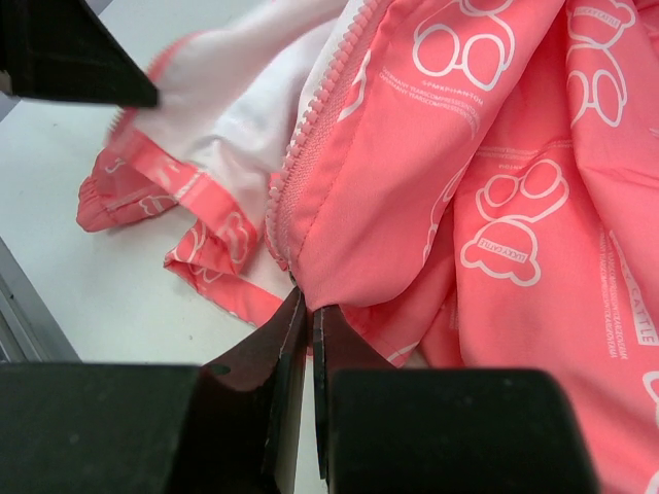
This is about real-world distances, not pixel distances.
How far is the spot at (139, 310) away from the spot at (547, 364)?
around 27.5 cm

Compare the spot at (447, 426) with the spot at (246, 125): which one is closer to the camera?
the spot at (447, 426)

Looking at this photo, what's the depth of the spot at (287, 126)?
around 22.8 cm

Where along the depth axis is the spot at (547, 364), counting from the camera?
around 13.9 cm

